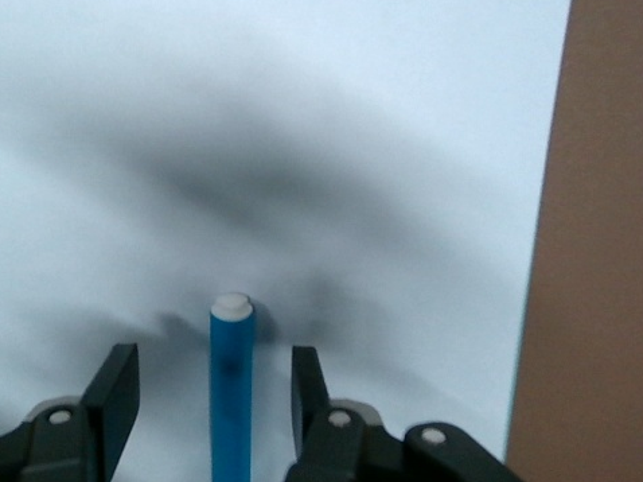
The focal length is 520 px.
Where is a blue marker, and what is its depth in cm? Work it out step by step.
Pixel: (230, 387)
Edges: (210, 400), (252, 400)
Size in the image = 252 − 210 = 42 px
True size ≈ 1.5 cm
Depth = focal length × true size ÷ size in the image = 520 × 1.5 ÷ 42 = 18.6 cm
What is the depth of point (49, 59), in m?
0.182
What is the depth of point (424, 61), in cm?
17.7
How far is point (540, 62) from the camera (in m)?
0.176
